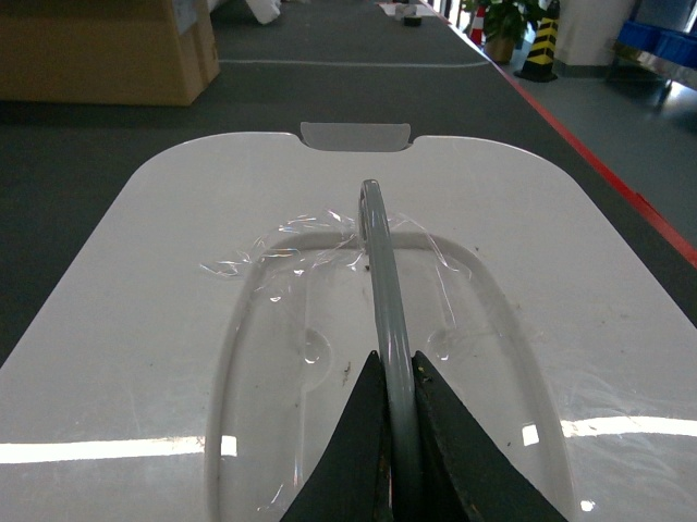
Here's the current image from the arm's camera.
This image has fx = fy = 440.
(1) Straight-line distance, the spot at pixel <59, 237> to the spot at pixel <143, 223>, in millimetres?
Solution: Approximately 438 millimetres.
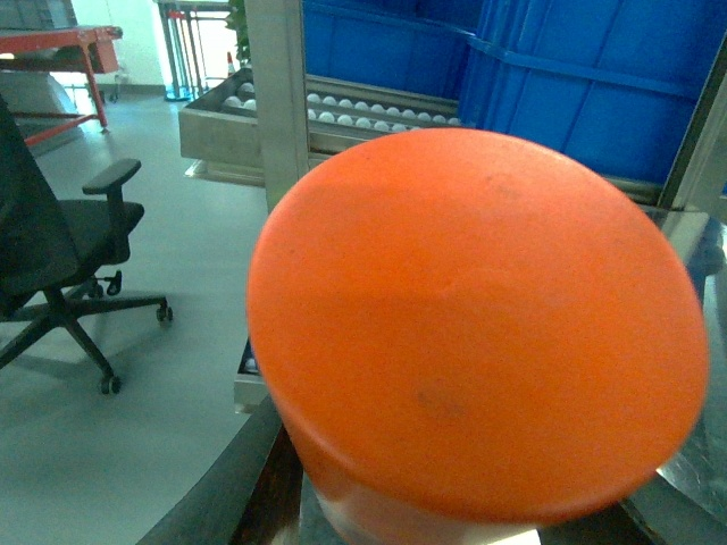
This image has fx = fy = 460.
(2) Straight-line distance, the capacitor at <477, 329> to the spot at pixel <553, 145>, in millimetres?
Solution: Approximately 782 millimetres.
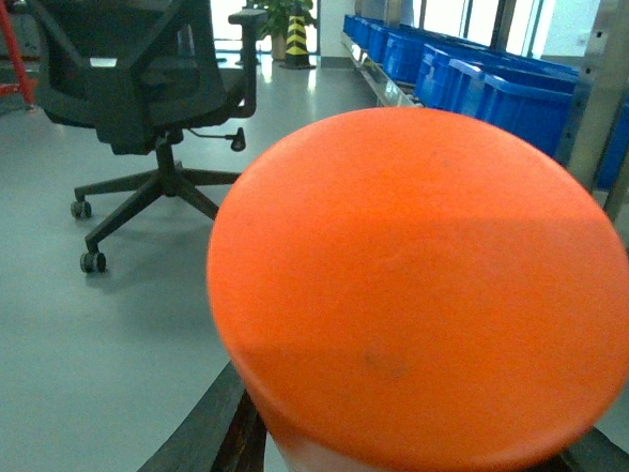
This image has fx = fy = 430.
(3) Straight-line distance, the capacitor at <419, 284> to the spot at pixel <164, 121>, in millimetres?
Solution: Approximately 1097 millimetres.
